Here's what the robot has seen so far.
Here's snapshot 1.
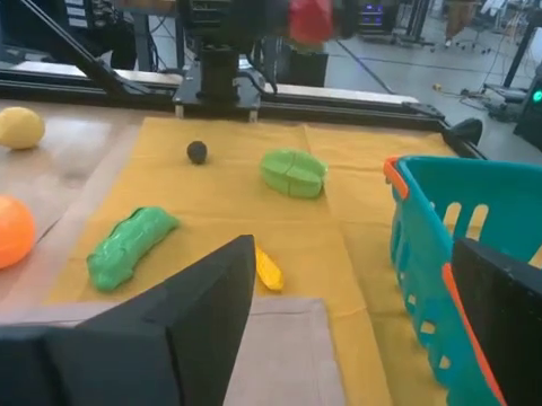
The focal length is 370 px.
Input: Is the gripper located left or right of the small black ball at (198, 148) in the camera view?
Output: Right
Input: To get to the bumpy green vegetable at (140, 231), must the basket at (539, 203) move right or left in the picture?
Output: Left
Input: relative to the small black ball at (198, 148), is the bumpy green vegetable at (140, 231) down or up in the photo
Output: Down
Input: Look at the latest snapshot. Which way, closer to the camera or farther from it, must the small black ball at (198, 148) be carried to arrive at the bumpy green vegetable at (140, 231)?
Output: Closer
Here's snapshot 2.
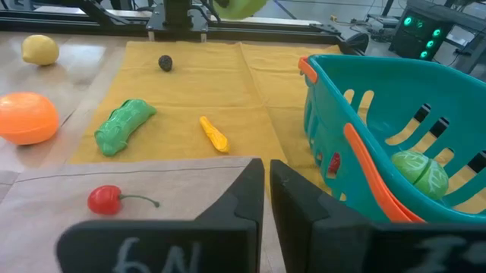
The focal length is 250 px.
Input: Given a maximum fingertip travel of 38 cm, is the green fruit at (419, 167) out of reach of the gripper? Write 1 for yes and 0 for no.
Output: 0
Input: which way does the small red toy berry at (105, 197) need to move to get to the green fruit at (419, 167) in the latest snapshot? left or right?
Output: Right
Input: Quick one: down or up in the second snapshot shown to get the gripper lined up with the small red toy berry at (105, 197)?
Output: Down
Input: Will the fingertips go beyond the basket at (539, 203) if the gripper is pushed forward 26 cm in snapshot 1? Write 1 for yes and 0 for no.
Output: 1
